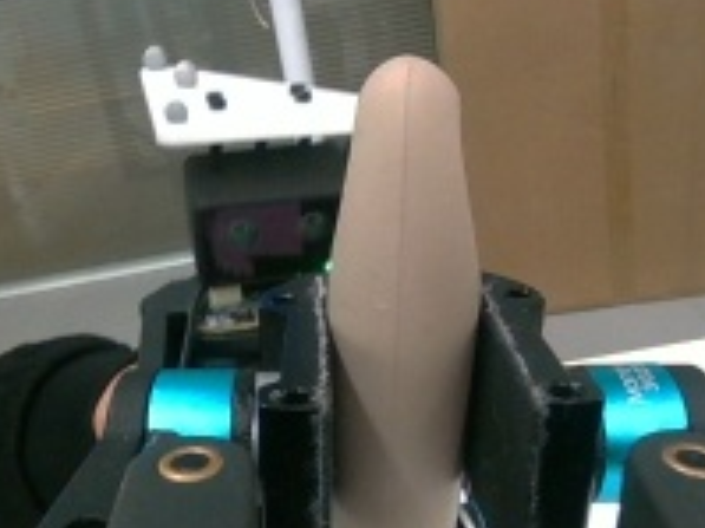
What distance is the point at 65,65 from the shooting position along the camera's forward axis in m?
2.44

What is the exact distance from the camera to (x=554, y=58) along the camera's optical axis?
1.77 m

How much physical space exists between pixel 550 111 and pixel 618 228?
348mm

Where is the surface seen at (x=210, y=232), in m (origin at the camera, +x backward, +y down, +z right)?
(-0.194, -0.008, -0.036)

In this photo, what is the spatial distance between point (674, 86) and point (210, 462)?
1.92 metres

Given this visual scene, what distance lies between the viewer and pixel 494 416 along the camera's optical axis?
0.290ft

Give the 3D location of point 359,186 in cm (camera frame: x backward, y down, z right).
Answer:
(-9.1, -0.9, 0.1)

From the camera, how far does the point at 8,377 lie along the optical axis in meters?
0.31

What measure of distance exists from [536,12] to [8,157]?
1765mm

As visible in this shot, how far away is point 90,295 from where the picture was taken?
267.3 centimetres

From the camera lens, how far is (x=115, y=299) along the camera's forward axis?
261.7cm

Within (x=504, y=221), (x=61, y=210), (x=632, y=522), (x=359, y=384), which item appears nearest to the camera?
(x=632, y=522)

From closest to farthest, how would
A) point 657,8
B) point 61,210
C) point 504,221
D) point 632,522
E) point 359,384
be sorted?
1. point 632,522
2. point 359,384
3. point 657,8
4. point 504,221
5. point 61,210

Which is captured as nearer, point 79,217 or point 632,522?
point 632,522

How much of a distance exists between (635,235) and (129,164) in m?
1.60

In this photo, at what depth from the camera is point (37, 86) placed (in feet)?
8.09

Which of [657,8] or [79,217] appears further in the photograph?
[79,217]

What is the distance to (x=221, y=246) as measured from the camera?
0.647ft

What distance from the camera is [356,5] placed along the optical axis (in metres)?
2.41

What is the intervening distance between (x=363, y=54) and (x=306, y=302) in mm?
2464

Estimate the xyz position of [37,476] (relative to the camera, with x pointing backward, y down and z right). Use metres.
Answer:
(-0.300, 0.086, -0.127)

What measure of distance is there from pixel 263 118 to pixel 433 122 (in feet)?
0.33

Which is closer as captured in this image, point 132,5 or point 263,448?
point 263,448
